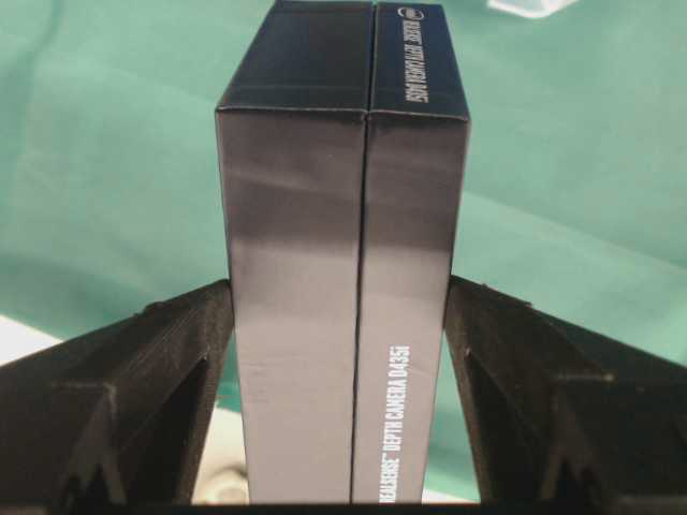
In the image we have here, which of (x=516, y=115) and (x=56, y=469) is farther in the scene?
(x=516, y=115)

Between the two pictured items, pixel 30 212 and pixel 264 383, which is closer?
pixel 264 383

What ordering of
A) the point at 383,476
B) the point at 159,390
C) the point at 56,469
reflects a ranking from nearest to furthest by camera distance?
the point at 56,469 → the point at 159,390 → the point at 383,476

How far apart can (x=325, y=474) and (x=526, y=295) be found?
0.372m

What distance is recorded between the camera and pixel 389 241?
0.136m

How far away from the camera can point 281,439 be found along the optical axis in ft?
0.542

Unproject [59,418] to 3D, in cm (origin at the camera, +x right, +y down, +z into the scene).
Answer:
(-3.3, 1.8, 8.2)

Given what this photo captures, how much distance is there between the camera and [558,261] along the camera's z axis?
0.504m

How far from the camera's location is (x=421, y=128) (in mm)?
123

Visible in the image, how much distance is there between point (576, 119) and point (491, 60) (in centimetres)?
7.1

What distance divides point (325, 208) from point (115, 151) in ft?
1.459

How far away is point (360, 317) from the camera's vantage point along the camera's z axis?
0.477ft

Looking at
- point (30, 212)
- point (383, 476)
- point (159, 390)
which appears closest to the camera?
point (159, 390)

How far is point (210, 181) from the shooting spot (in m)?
0.530

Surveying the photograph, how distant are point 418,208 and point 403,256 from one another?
11 millimetres

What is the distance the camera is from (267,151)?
0.125 m

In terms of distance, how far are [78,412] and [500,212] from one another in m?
0.446

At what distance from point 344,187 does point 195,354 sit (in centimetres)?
4.1

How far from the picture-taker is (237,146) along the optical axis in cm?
12.5

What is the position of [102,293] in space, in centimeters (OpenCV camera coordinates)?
(-19.3, 2.2, 56.9)

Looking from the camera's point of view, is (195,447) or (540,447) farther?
(195,447)

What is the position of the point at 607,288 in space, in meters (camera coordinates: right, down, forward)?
(0.193, 0.016, 0.503)

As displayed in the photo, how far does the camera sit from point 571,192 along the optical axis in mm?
489
